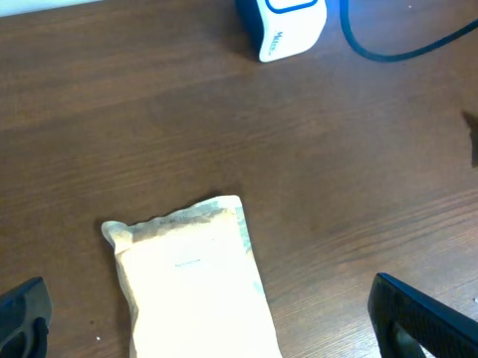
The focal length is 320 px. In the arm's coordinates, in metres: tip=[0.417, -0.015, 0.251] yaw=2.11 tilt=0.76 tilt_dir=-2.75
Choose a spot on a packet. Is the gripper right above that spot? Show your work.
Packet: pixel (185, 262)
Going straight down, the gripper lands at: (178, 281)
Gap right in the picture ~ 0.007 m
Gap up in the picture ~ 0.019 m
Picture right, in the arm's axes = (cos(yaw), sin(yaw)) = (cos(2.11), sin(2.11)) = (-0.513, 0.858)
Picture up, in the arm's axes = (-sin(yaw), cos(yaw)) = (-0.858, -0.513)
Move = gap right * picture right + gap up * picture up = 0.007 * (-0.513, 0.858) + 0.019 * (-0.858, -0.513) = (-0.020, -0.004) m
New position = tip + move = (0.417, -0.015) + (-0.020, -0.004) = (0.397, -0.019) m
Distance to move = sqrt((-0.020)**2 + (-0.004)**2) = 0.02040 m
Lined up (within 0.02 m)? 0.02040 >= 0.02, so no
